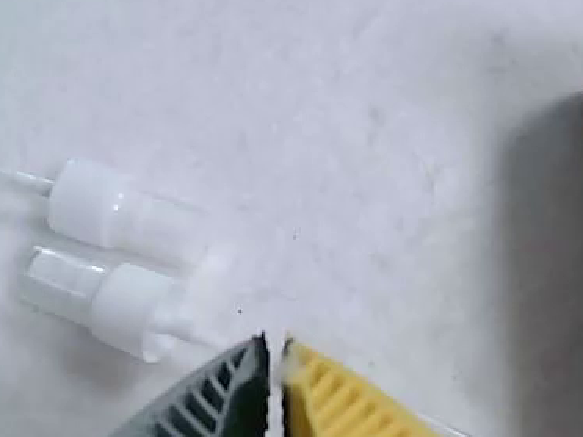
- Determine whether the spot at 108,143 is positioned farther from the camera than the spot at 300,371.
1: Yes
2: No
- 1
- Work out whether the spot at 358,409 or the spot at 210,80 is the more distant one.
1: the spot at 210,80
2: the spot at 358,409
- 1
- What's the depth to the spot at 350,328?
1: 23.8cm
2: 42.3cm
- 1
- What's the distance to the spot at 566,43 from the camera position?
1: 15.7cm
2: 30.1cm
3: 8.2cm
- 2
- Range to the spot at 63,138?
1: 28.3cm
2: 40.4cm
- 1
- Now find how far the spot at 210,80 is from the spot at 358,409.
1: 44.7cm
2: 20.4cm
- 2
